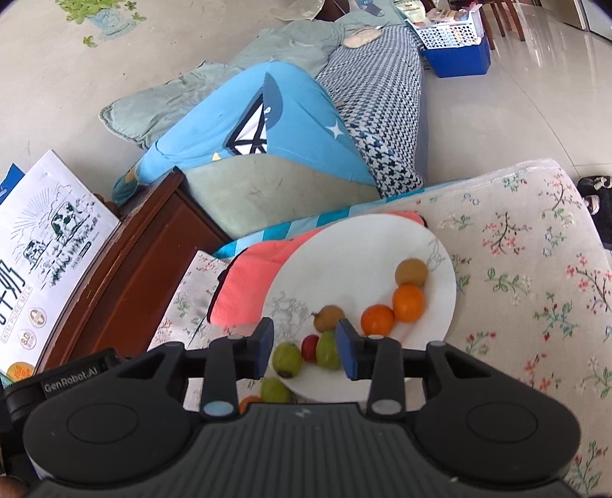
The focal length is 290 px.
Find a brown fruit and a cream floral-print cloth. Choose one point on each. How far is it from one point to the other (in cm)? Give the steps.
Brown fruit: at (330, 313), depth ≈ 25.3 cm
Cream floral-print cloth: at (517, 232), depth ≈ 22.1 cm
Gap across the image ≈ 20.1 cm
Depth gap = 25.3 - 22.1 = 3.2 cm
Total distance = √(gap across the image² + depth gap²) = √(20.1² + 3.2²) = 20.4 cm
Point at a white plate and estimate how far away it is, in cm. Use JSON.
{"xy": [345, 267], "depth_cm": 31.1}
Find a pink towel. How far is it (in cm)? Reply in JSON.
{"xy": [239, 300], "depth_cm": 35.8}
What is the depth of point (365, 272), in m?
0.292
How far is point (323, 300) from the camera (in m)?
0.299
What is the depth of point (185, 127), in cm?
39.5
